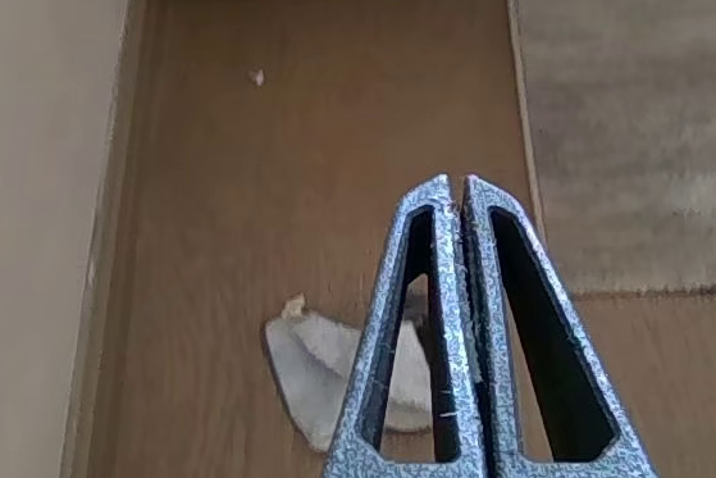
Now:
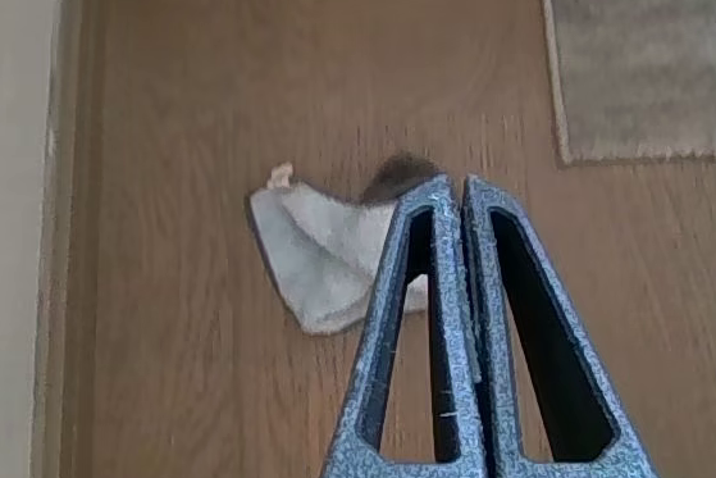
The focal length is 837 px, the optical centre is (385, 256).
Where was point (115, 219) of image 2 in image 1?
[141, 347]
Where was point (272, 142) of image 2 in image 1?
[286, 280]
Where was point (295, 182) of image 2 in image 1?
[307, 312]
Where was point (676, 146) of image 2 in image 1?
[650, 282]
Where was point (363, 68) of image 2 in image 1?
[368, 216]
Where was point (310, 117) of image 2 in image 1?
[321, 257]
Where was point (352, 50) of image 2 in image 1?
[359, 201]
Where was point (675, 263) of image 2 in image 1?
[656, 387]
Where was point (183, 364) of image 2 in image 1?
out of view
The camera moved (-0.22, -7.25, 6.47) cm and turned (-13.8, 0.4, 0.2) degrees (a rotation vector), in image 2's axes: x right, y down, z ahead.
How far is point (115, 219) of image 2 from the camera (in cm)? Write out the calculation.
Same point in image 1: (141, 347)
Lens distortion: small
Corrected for the turn = (141, 347) rotated by (13.8, -0.4, -0.2) degrees = (134, 145)
Shift in y = 145 - 219 = -74 px
Pixels from centre = 145 - 256 = -111 px
Depth = (focal length * move down - pixels from centre * move ahead) / shift = (837 * (-7.25) - (-111) * 6.47) / (-74) = (-6068.25 - (-718.17)) / (-74) = -5350.08 / (-74) = 72.3 cm
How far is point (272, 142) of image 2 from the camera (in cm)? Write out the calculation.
Same point in image 1: (286, 280)
Lens distortion: small
Corrected for the turn = (286, 280) rotated by (13.8, -0.4, -0.2) degrees = (277, 76)
Shift in y = 76 - 142 = -66 px
Pixels from centre = 76 - 256 = -180 px
Depth = (focal length * move down - pixels from centre * move ahead) / shift = (837 * (-7.25) - (-180) * 6.47) / (-66) = (-6068.25 - (-1164.6)) / (-66) = -4903.65 / (-66) = 74.3 cm
